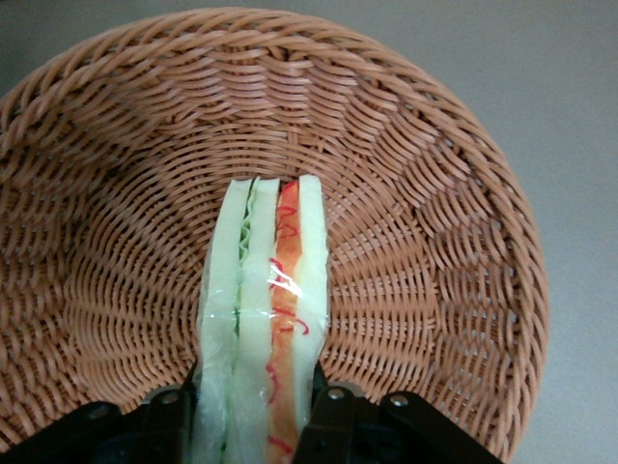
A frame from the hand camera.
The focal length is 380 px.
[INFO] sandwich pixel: <266, 319>
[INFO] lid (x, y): No lid in this image
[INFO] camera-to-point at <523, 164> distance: 22 cm
